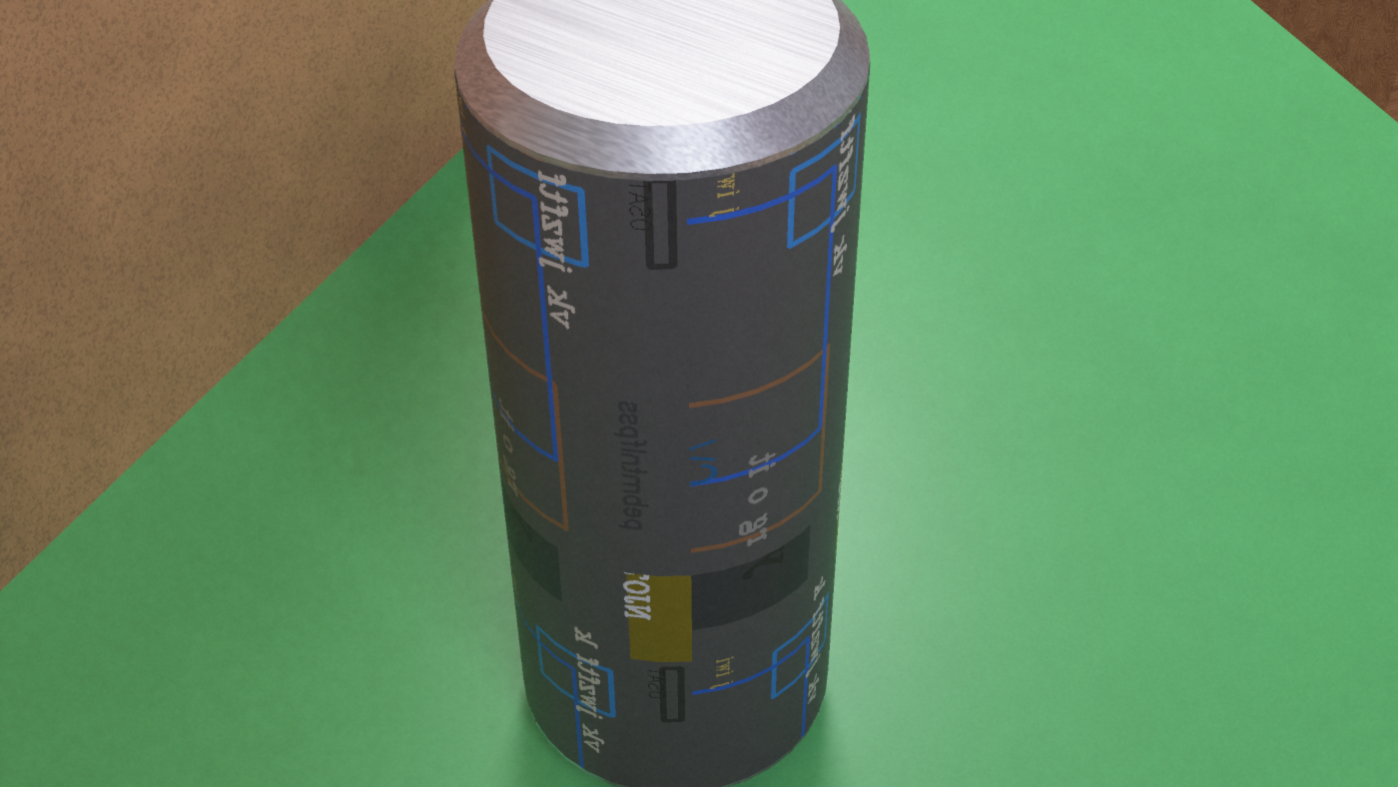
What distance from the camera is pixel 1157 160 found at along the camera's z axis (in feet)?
1.428

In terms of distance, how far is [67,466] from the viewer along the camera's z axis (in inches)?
13.57

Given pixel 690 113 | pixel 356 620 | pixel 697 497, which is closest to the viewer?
pixel 690 113

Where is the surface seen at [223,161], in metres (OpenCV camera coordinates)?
(-0.093, -0.046, 0.358)

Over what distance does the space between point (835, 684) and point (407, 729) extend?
0.075 m

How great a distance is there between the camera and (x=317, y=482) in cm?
35.8

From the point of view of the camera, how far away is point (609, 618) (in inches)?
10.70

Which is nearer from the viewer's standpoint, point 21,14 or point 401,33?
point 21,14

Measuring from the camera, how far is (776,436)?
0.250m

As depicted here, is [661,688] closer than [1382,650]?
Yes

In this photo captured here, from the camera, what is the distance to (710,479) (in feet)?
0.821

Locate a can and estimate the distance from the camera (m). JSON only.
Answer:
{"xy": [668, 362], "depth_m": 0.234}

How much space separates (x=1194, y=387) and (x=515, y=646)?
152 millimetres

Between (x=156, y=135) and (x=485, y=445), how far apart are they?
87mm

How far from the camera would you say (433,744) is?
0.313m

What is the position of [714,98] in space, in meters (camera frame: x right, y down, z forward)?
(0.002, -0.035, 0.218)

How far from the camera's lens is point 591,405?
0.242 metres

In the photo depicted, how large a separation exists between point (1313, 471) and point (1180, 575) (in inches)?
1.63
